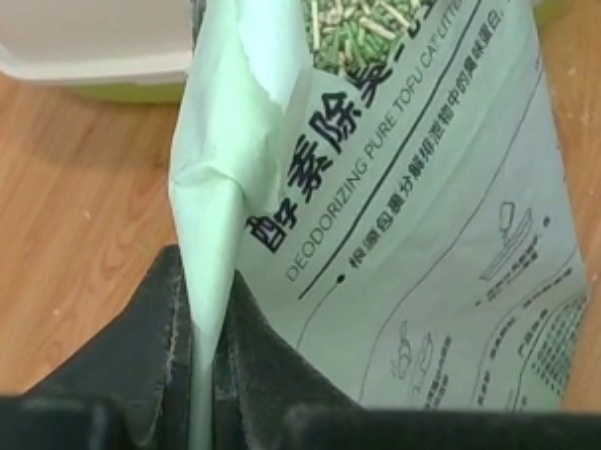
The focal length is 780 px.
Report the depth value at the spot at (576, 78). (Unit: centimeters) 40.0cm
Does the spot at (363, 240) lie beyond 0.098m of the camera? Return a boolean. true
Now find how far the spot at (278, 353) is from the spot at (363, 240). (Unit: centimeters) 8.9cm
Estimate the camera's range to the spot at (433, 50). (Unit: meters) 0.192m
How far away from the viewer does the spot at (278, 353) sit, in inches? 3.8in
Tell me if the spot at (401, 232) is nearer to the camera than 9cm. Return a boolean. false
